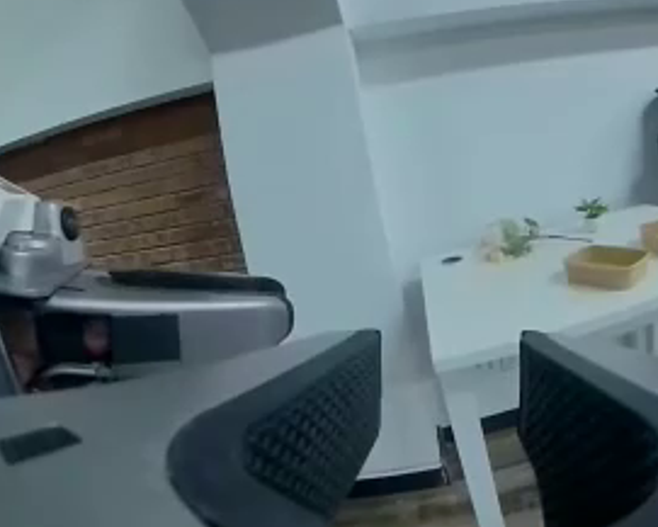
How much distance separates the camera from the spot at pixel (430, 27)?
0.95 m
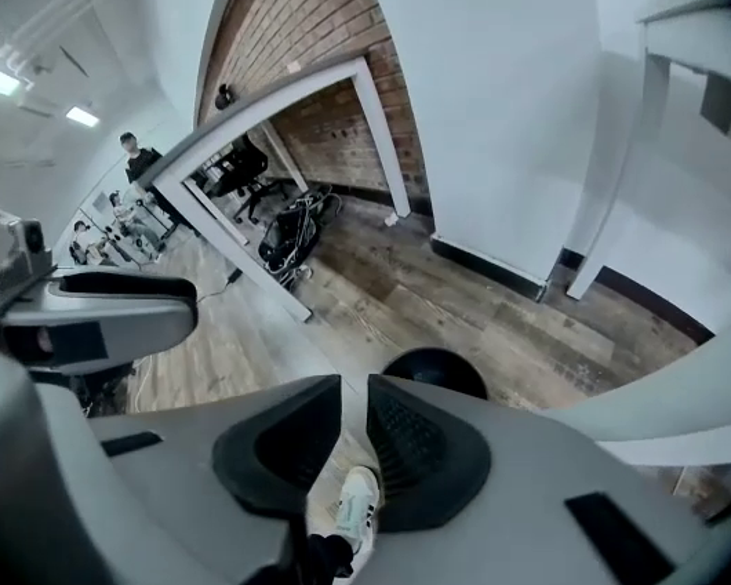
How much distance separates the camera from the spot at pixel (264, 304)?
1.06 m
